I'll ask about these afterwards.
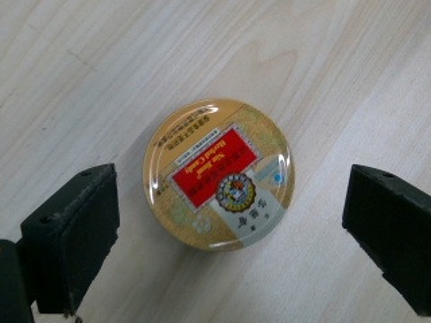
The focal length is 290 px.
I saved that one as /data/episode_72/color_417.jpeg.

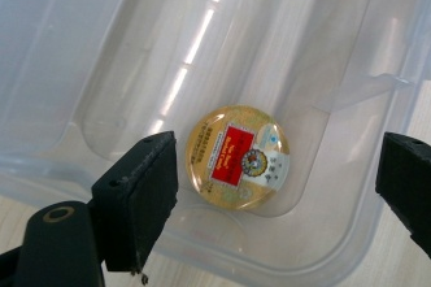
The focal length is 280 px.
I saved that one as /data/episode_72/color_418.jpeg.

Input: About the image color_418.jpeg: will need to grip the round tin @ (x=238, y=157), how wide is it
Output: About 2.7 inches across.
